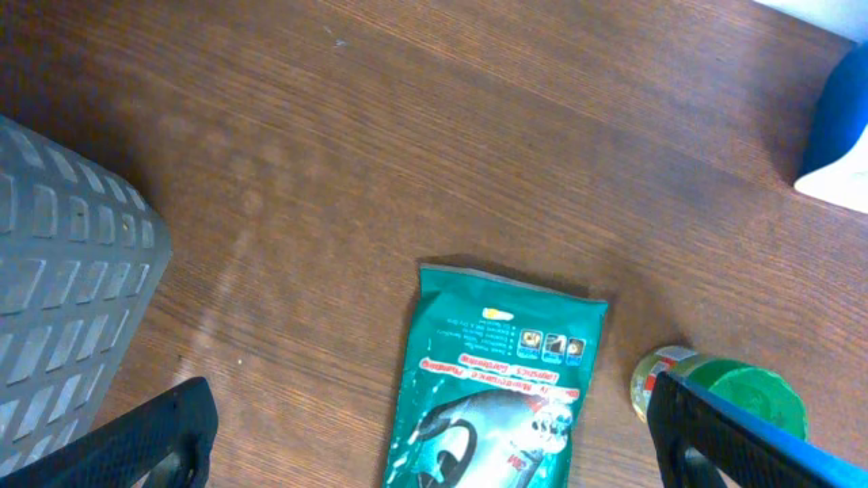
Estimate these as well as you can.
lateral correction for the green-lidded jar near x=749, y=385:
right by 185 mm
TCP lateral offset to the green packet near x=505, y=334:
right by 50 mm
camera depth of the green packet near x=505, y=334:
311 mm
the green-lidded jar near x=749, y=385 depth (from camera):
256 mm
